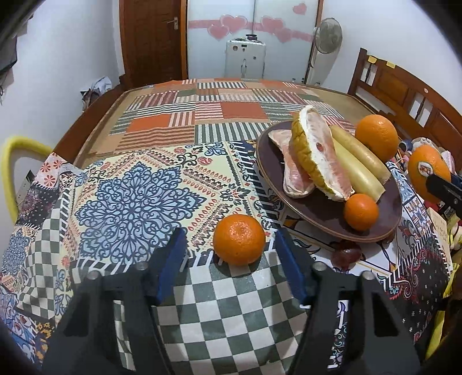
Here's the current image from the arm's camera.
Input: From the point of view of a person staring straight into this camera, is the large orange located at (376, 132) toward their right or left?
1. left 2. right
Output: 1. left
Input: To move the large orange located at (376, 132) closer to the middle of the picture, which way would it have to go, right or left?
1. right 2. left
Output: 2. left
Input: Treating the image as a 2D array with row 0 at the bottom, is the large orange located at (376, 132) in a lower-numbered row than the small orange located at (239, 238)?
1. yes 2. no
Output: 2. no
